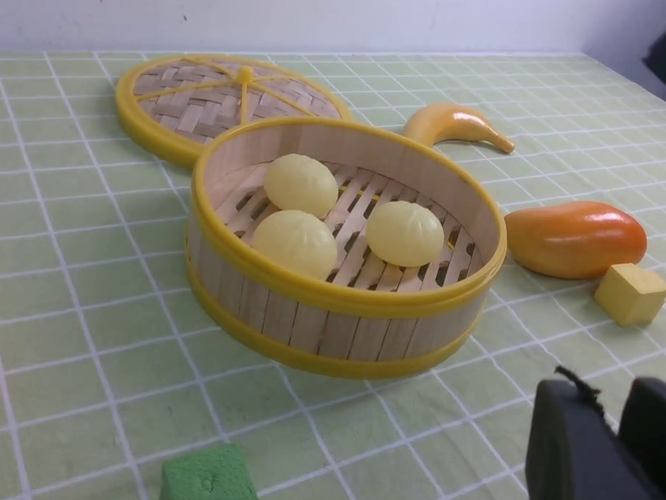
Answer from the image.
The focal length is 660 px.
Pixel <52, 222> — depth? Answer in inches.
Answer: 18.5
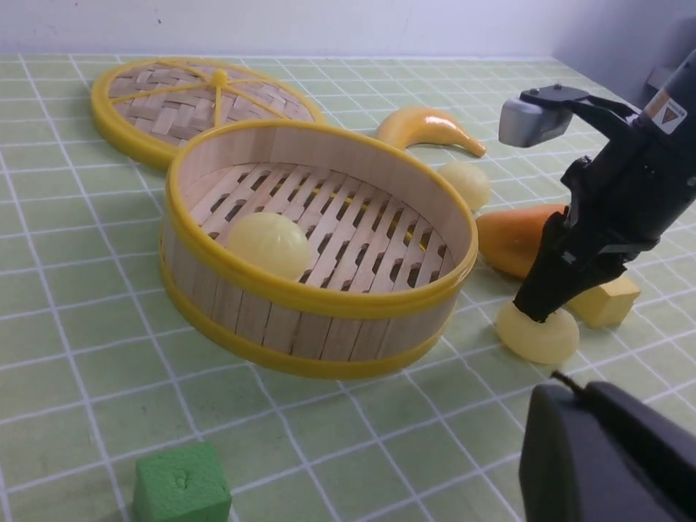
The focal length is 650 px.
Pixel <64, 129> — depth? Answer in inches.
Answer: 22.4
